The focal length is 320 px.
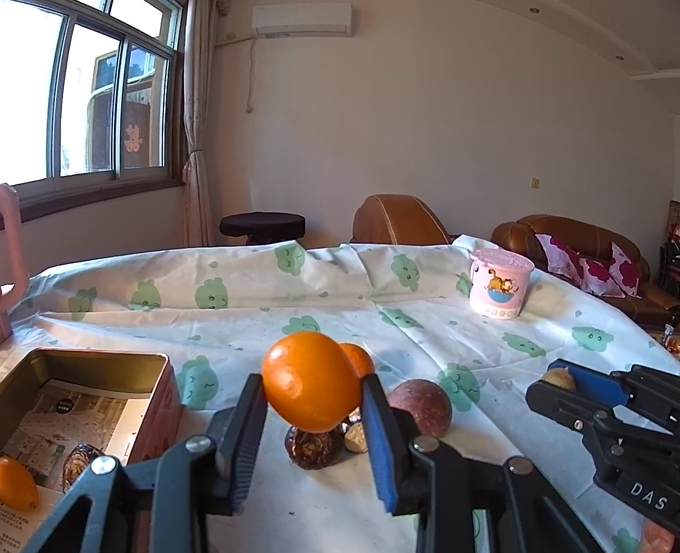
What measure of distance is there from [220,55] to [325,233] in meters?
1.797

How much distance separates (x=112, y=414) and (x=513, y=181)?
2.966 m

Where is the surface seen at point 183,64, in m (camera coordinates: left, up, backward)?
(1.090, 1.583, -1.772)

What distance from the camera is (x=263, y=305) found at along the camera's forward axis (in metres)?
0.406

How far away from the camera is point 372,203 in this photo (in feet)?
5.599

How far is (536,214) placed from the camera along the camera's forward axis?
96.46 inches

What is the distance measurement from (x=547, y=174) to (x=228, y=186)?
9.246ft

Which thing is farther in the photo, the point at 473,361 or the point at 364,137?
the point at 364,137

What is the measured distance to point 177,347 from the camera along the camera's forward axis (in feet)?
0.923

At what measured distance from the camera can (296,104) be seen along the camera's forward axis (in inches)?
88.92

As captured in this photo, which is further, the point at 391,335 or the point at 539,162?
the point at 539,162

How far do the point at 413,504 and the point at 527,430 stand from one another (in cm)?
21.9

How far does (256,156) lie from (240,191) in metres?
0.314

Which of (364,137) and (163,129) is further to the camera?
(364,137)

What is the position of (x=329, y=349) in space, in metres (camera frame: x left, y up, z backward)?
(0.003, -0.026, -0.111)

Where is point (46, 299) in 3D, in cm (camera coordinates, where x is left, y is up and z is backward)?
(40.4, -2.2, -30.5)

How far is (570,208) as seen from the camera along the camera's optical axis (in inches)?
97.68

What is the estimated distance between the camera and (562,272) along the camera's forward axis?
1825 mm

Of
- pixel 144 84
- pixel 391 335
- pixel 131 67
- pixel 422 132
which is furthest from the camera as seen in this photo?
pixel 422 132

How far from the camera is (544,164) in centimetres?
237.1

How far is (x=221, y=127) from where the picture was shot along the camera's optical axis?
7.491 ft

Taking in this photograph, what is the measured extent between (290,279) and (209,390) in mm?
215

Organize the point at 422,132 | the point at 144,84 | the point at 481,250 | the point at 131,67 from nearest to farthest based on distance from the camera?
the point at 481,250, the point at 131,67, the point at 144,84, the point at 422,132
